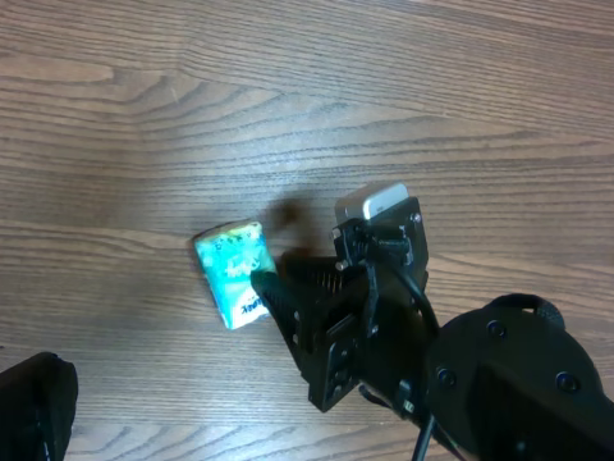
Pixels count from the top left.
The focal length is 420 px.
(1) What is the distance between the camera and the surface at [292, 21]?
Solution: Approximately 332 millimetres
(2) Checking: how far is the surface at [262, 424] from my camera right now?
Solution: Approximately 358 millimetres
(3) How far from the camera would you say the surface at [328, 190] is?
Solution: Approximately 353 millimetres
(4) Is it the surface at [535, 149] or the surface at [196, 339] that's closer to the camera?
Solution: The surface at [196, 339]
(5) what is distance between the surface at [160, 158] and the surface at [535, 149]
Solution: Approximately 336 millimetres
